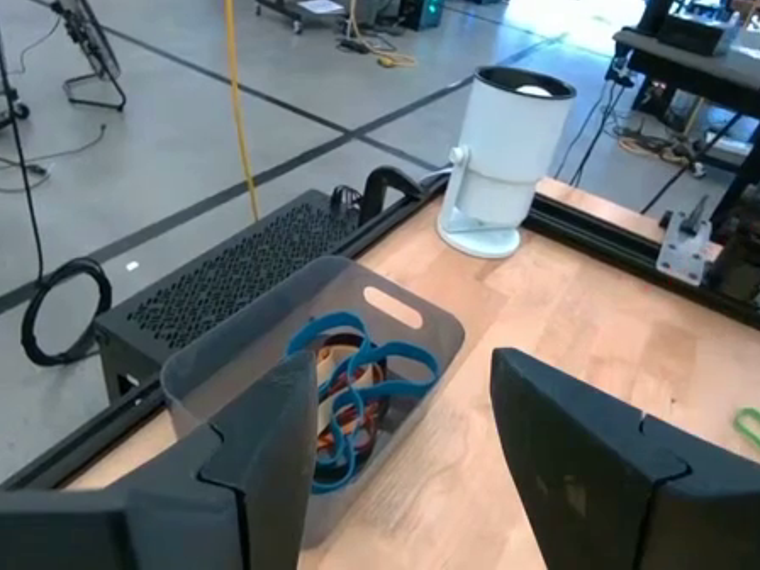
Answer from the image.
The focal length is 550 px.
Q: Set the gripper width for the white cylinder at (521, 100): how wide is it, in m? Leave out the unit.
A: 0.100
